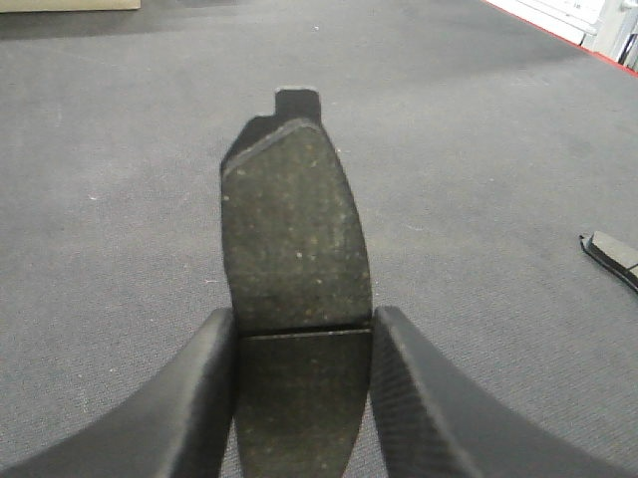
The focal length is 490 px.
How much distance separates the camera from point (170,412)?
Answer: Around 0.074 meters
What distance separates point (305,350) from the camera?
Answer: Around 0.117 meters
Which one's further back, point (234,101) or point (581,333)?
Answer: Point (234,101)
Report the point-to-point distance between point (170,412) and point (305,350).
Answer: Around 0.047 meters
